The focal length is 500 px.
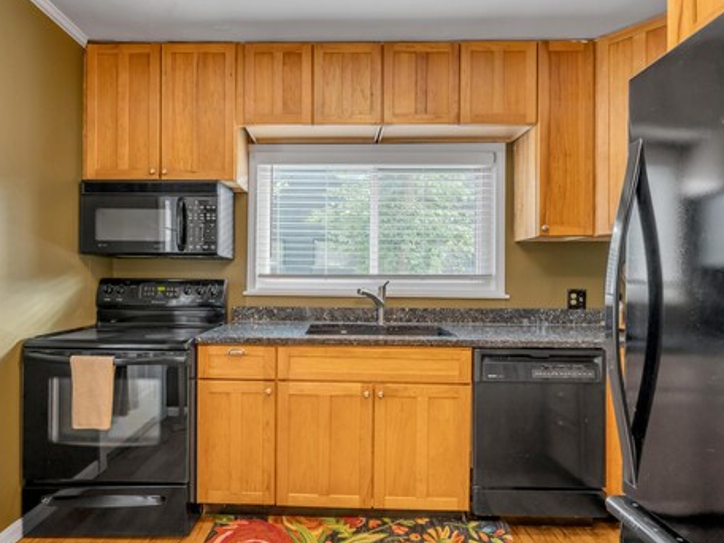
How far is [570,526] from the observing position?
2412mm

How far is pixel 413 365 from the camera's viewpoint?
2.35 meters

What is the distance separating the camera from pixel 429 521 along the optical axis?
7.83 feet

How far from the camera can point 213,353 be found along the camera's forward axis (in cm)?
233

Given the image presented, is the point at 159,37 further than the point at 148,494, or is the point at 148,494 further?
the point at 159,37

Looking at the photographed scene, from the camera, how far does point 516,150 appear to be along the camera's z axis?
299 cm

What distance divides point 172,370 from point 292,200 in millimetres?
1286

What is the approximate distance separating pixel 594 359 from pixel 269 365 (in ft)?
4.94

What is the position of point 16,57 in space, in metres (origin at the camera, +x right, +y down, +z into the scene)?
(-1.52, -0.94, 2.13)

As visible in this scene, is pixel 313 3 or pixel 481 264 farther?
pixel 481 264

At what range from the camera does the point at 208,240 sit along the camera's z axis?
104 inches

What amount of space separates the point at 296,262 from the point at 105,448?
1.42m

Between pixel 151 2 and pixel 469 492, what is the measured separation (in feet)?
8.90

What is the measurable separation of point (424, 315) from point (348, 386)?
805 mm

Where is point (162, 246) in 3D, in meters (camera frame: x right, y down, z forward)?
(-1.06, -0.13, 2.61)

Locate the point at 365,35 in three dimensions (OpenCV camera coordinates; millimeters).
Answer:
(14, -1221, 2627)

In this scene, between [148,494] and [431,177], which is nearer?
[148,494]

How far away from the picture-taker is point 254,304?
299cm

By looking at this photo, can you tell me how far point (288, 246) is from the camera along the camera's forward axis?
303 cm

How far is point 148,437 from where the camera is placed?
218 cm

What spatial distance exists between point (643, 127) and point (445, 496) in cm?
188
